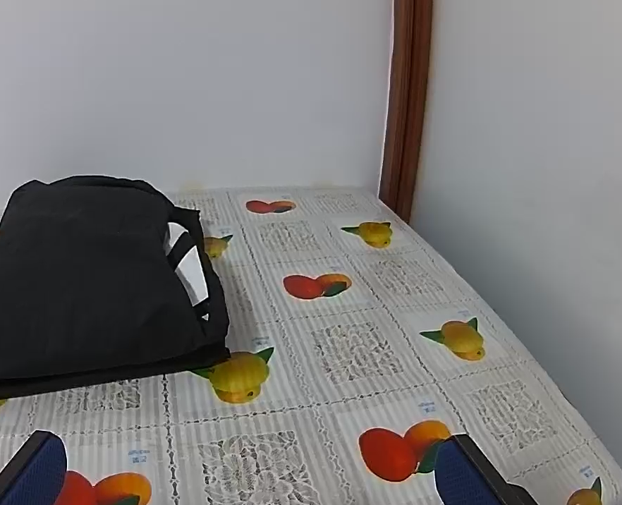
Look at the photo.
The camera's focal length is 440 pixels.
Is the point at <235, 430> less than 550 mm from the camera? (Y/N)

Y

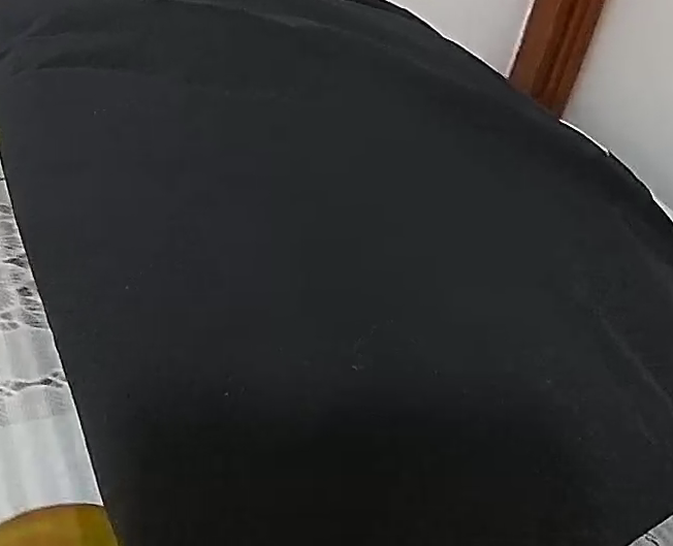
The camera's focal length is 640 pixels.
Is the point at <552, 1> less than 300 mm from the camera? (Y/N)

N

